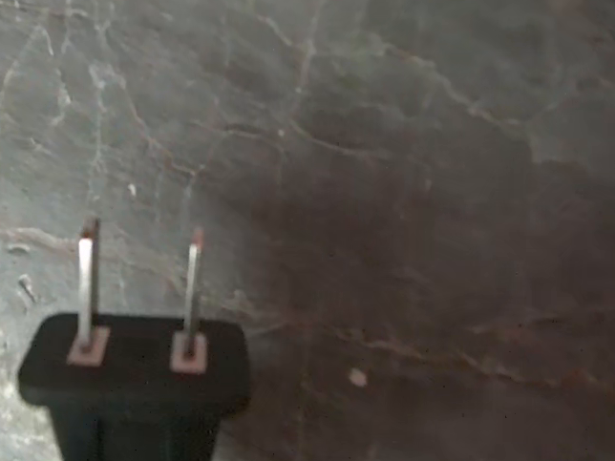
Input: From this vantage point, how far off is pixel (555, 171)?
a: 7.9 centimeters b: 4.9 centimeters c: 12.7 centimeters d: 20.4 centimeters
Output: c
Input: Tell me the distance from the viewpoint to pixel (485, 80).
a: 12.3 centimeters b: 18.6 centimeters
Output: a
Input: camera distance: pixel (432, 420) less than pixel (76, 408)?
a: Yes b: No
Output: b
Input: distance from camera to pixel (205, 25)?
a: 30.2 centimeters b: 18.7 centimeters c: 11.6 centimeters d: 7.2 centimeters
Output: c
